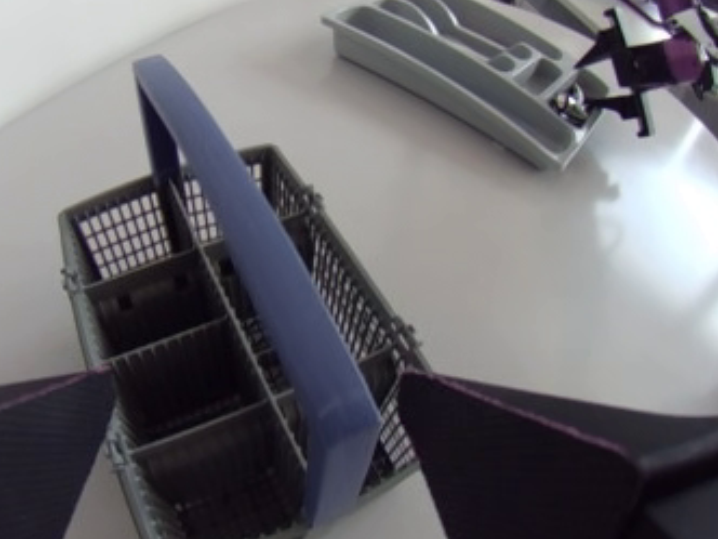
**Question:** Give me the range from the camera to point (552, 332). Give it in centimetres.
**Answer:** 40.1

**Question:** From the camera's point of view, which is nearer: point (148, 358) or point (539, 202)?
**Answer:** point (148, 358)

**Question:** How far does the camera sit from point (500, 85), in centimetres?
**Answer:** 56.8

